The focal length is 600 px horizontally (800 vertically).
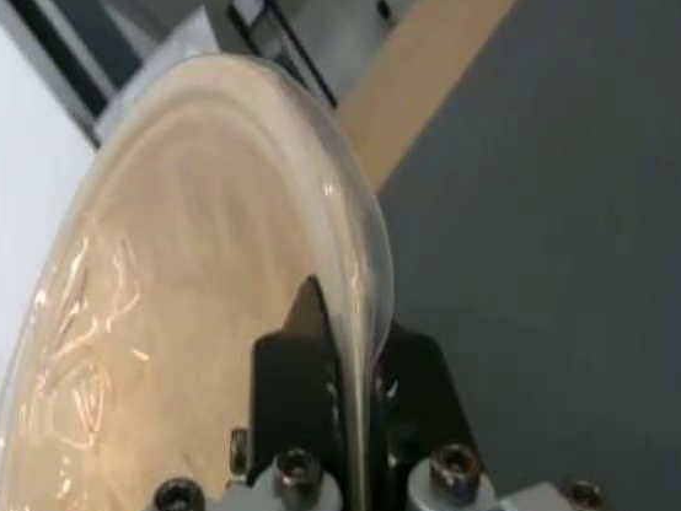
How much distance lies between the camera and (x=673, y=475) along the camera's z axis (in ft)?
0.539

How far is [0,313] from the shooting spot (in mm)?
569

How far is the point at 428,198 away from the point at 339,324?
0.832 feet

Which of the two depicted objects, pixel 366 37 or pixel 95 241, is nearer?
pixel 95 241

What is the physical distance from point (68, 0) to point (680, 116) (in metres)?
0.674

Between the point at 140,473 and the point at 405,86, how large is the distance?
0.417m

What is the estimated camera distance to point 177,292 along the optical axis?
0.193m

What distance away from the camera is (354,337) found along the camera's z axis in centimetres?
12.2

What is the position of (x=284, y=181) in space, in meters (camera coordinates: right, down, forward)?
(-0.015, -0.014, 0.154)

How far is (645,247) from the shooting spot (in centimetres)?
22.3

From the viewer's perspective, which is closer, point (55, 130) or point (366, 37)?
point (55, 130)

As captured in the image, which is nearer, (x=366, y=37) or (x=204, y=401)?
(x=204, y=401)

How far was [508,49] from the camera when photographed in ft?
1.384

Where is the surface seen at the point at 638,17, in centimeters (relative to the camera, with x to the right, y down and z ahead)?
(15.0, -8.9, 32.7)

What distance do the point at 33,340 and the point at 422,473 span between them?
6.47 inches

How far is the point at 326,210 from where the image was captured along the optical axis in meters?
0.134

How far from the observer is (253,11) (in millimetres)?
2454

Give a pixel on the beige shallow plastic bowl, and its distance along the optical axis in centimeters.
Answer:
(183, 335), 19.0 centimeters
